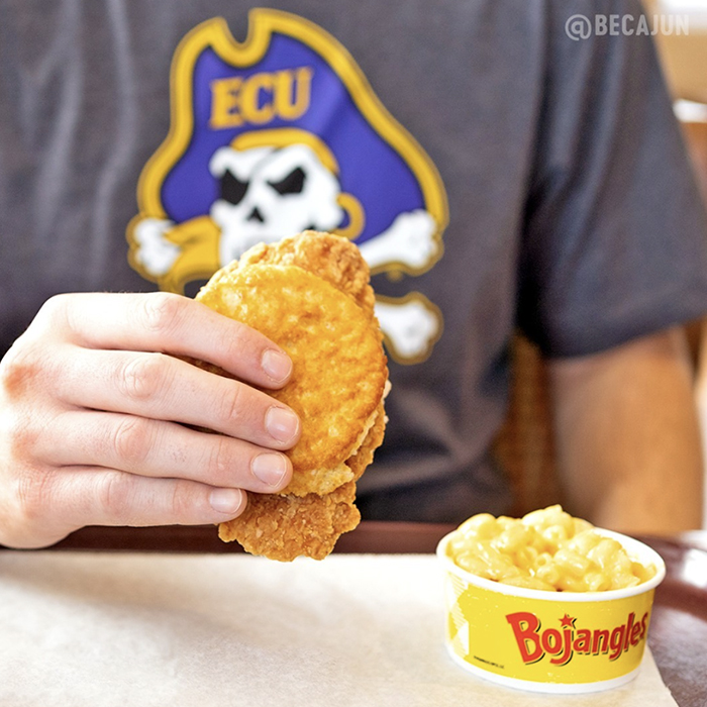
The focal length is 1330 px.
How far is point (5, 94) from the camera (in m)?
0.809
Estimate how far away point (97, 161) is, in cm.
80.9
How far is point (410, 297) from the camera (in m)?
0.830
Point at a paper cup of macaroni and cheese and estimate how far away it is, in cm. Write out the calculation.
Position in the image: (552, 613)
Endpoints: (445, 583), (649, 619)
Apparent size = √((649 - 445)² + (619 - 583)²) = 207 px
Actual size ≈ 9.0 cm
Distance = focal length · actual size / apparent size = 1330 · 9.0 / 207 = 57.8 cm
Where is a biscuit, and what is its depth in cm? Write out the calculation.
Position in the image: (318, 386)
Endpoints: (306, 231), (315, 556)
Apparent size = √((315 - 306)² + (556 - 231)²) = 325 px
Actual size ≈ 13.2 cm
Distance = focal length · actual size / apparent size = 1330 · 13.2 / 325 = 54.0 cm
